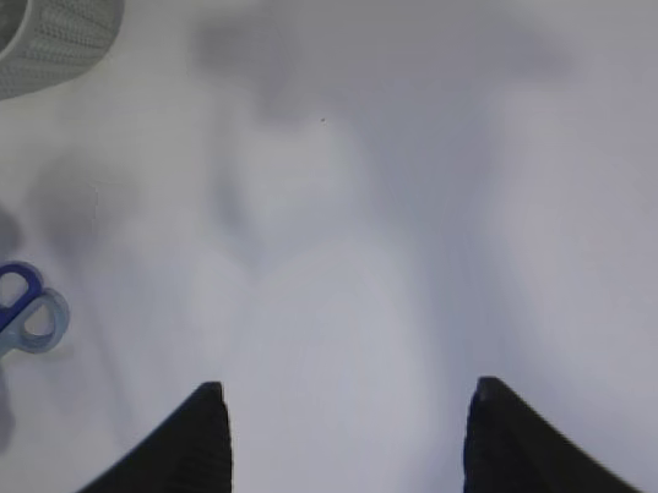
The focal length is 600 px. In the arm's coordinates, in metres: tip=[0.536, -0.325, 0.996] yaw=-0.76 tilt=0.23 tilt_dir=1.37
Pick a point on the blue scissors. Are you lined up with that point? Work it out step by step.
Blue scissors: pixel (3, 333)
Going straight down, the gripper lands at: (384, 235)
Error right in the picture ~ -0.209 m
Error up in the picture ~ -0.057 m
Picture right, in the arm's axes = (cos(yaw), sin(yaw)) = (cos(-0.76), sin(-0.76)) = (0.725, -0.689)
Picture up, in the arm's axes = (-sin(yaw), cos(yaw)) = (0.689, 0.725)
Move = error right * picture right + error up * picture up = -0.209 * (0.725, -0.689) + (-0.057) * (0.689, 0.725) = (-0.191, 0.103) m
New position = tip + move = (0.536, -0.325) + (-0.191, 0.103) = (0.345, -0.222) m
Distance to move = sqrt((-0.191)**2 + 0.103**2) = 0.217 m
Lined up (within 0.02 m)? 0.217 >= 0.02, so no
